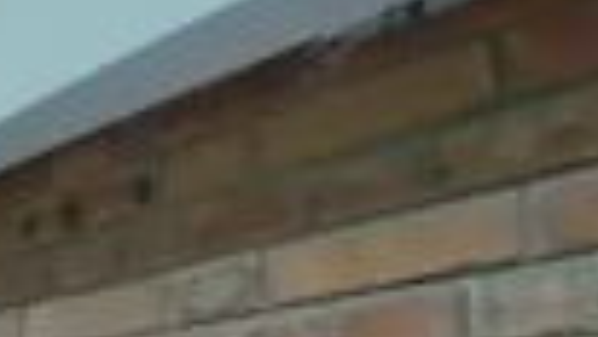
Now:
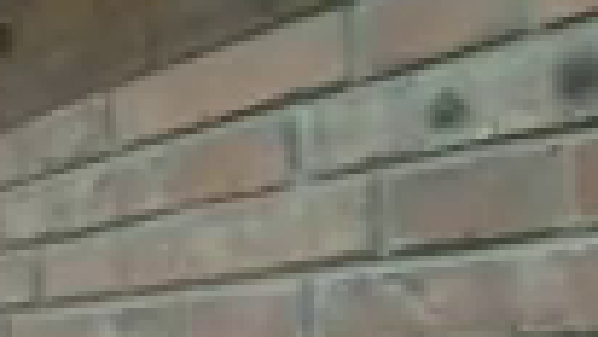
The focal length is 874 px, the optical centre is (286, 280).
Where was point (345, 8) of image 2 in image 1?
[520, 188]
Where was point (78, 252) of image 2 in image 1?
out of view
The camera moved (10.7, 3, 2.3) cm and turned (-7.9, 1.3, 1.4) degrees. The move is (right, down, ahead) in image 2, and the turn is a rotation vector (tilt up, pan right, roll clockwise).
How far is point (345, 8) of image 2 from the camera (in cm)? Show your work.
Same point in image 1: (520, 188)
Lens distortion: too large to triangulate
Depth ≈ 55.5 cm
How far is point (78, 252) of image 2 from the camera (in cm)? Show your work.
Same point in image 1: out of view, so can't triangulate
Depth ≈ 73.6 cm
